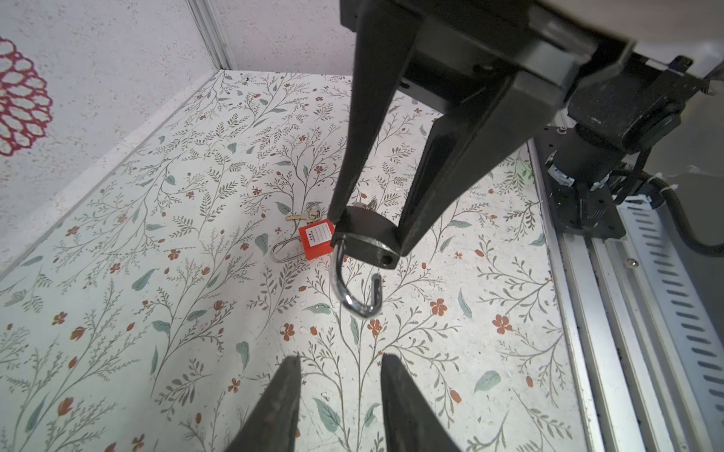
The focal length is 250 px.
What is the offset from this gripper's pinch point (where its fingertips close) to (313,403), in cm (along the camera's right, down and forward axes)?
(-2.4, 10.9, 14.6)

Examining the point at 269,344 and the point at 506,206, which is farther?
the point at 506,206

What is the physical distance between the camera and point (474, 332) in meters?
0.263

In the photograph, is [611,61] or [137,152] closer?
[611,61]

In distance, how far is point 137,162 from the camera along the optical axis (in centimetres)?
48.3

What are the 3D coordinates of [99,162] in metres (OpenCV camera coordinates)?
(-0.465, -0.112, 0.489)

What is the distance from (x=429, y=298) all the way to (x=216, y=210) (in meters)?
0.326

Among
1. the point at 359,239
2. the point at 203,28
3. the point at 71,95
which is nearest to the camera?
the point at 359,239

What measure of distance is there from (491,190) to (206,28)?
2.495 ft

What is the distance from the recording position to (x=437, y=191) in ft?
0.339

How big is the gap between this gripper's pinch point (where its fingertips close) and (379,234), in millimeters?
54

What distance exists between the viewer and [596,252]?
0.301 metres

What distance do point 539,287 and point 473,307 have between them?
79mm

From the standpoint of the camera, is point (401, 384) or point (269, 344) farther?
point (269, 344)

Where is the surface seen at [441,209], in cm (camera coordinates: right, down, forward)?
(4.3, -0.5, 10.7)

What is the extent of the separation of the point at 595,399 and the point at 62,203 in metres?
0.768

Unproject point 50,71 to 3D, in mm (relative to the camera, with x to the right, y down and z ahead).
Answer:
(-471, -234, 409)

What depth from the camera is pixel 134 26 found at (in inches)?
20.27

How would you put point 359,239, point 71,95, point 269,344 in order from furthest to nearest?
point 71,95, point 269,344, point 359,239

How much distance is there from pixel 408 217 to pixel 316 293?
202 millimetres

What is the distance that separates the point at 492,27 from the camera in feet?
0.259

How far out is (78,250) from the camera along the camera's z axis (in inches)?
14.73

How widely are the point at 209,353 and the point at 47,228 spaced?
37.4cm

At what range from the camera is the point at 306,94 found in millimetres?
562

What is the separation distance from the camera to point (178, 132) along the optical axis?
20.66 inches

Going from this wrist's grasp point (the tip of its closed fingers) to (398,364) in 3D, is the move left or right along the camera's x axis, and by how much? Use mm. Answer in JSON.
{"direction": "right", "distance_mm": 20}

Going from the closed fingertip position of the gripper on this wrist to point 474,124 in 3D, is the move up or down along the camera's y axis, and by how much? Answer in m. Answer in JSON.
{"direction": "up", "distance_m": 0.085}
